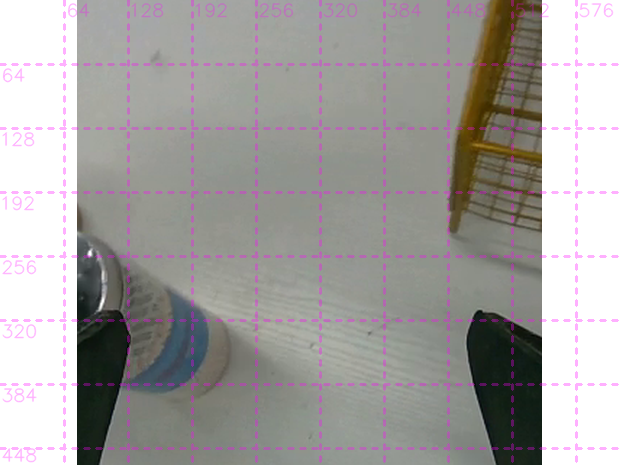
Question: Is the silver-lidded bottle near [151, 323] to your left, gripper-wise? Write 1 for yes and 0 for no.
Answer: 1

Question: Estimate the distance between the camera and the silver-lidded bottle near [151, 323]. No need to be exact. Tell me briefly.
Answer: About 25 centimetres from the camera.

